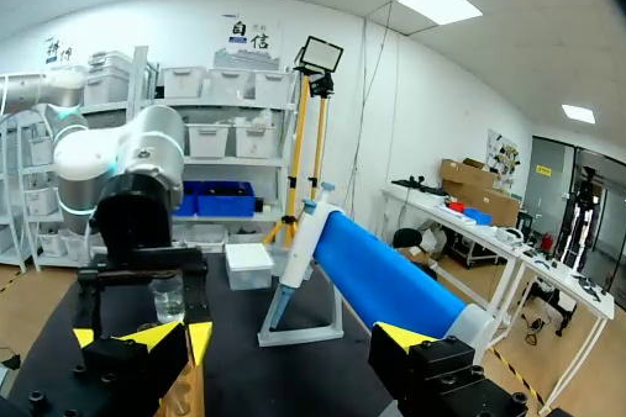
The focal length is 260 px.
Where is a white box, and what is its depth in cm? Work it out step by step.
Pixel: (248, 263)
Edges: (227, 267), (271, 265)
Size in the image = sqrt((271 - 227)^2 + (267 - 265)^2) = 44 px
Physical size ≈ 10.4 cm
Distance = focal length * physical size / size in the image = 260 * 10.4 / 44 = 61.5 cm
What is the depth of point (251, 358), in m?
0.41
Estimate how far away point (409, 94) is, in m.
2.41
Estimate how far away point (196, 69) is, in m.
1.45
